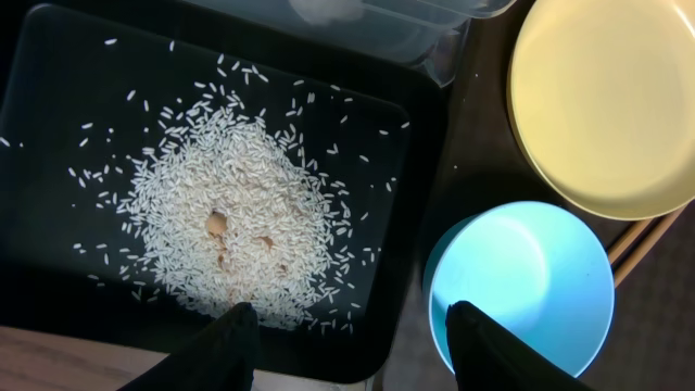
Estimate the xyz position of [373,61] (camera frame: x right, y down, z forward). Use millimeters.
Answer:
(13, -77, 200)

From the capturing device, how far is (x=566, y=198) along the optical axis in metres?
0.24

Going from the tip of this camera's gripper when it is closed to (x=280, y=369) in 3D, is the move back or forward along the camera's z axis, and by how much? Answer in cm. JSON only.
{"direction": "forward", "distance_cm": 10.4}

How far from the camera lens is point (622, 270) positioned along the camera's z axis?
26.6 cm

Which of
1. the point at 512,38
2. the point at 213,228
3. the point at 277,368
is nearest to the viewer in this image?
the point at 277,368

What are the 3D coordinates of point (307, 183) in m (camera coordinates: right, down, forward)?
(-0.028, -0.009, 0.234)

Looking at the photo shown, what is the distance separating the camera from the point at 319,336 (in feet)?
0.78

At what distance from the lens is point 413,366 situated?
0.25 metres

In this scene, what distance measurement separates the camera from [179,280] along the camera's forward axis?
0.23 m

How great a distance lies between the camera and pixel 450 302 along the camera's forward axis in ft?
0.81

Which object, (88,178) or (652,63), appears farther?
(652,63)

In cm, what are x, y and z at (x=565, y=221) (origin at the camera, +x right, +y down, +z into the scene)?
(13.2, 1.5, 21.6)

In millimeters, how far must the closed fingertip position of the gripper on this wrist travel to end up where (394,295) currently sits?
130

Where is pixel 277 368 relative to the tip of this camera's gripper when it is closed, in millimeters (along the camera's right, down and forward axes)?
(-40, 64, 104)

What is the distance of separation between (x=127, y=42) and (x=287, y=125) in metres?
0.11

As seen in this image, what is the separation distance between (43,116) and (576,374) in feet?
1.18

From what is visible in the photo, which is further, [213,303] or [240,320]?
[213,303]

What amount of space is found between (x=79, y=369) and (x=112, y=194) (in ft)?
0.38

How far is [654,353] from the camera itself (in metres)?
0.28

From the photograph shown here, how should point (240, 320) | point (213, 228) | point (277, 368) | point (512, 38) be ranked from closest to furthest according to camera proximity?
point (240, 320), point (277, 368), point (213, 228), point (512, 38)

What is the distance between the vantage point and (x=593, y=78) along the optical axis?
256 millimetres

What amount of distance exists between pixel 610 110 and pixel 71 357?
1.339ft

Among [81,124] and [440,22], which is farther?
[81,124]

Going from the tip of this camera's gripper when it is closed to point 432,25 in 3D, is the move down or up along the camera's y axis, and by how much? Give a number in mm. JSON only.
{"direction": "up", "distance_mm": 118}

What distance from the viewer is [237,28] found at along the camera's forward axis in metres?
0.19

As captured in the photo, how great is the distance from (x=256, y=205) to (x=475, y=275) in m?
0.16

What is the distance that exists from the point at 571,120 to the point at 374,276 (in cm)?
18.3
